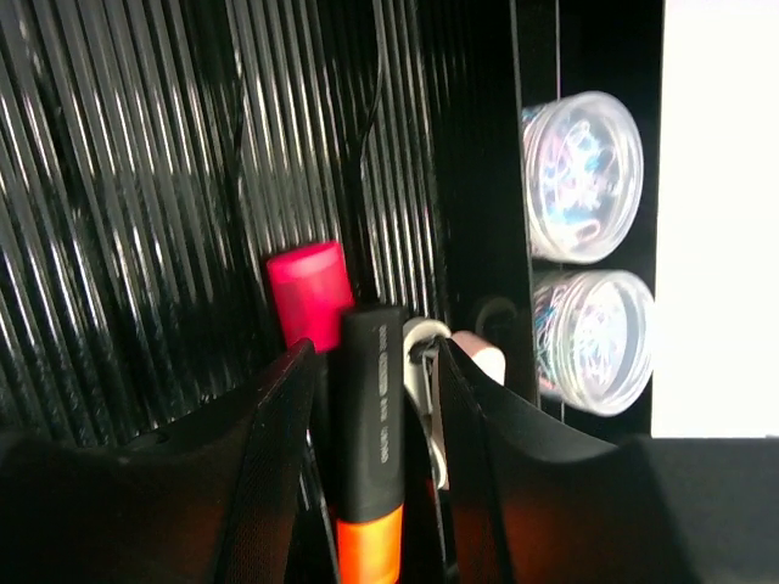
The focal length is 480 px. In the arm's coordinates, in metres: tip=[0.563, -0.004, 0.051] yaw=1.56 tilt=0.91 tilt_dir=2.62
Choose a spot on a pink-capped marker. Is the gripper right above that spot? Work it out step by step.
Pink-capped marker: at (307, 292)
Where the gripper would land: (357, 368)
Offset right in the image ≈ -0.013 m
Offset up in the image ≈ 0.025 m
Image right, in the arm's axes = (cos(yaw), sin(yaw)) = (cos(1.56), sin(1.56)) = (0.011, 1.000)
Image up, in the arm's axes = (-sin(yaw), cos(yaw)) = (-1.000, 0.011)
Move = offset right × image right + offset up × image up = -0.013 × (0.011, 1.000) + 0.025 × (-1.000, 0.011) = (-0.025, -0.013) m
Goal = tip + move = (0.563, -0.004) + (-0.025, -0.013) = (0.538, -0.017) m
Distance to move = √((-0.025)² + (-0.013)²) = 0.028 m
Lined up (within 0.02 m)? 0.028 ≥ 0.02, so no
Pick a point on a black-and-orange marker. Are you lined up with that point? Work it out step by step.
Black-and-orange marker: at (369, 426)
Where the gripper would land: (357, 368)
Offset right in the image ≈ 0.004 m
Offset up in the image ≈ -0.020 m
Image right, in the arm's axes = (cos(yaw), sin(yaw)) = (cos(1.56), sin(1.56)) = (0.011, 1.000)
Image up, in the arm's axes = (-sin(yaw), cos(yaw)) = (-1.000, 0.011)
Move = offset right × image right + offset up × image up = 0.004 × (0.011, 1.000) + (-0.020) × (-1.000, 0.011) = (0.020, 0.004) m
Goal = tip + move = (0.563, -0.004) + (0.020, 0.004) = (0.583, 0.000) m
Distance to move = √(0.020² + 0.004²) = 0.02040 m
Lined up (within 0.02 m)? 0.02040 ≥ 0.02, so no
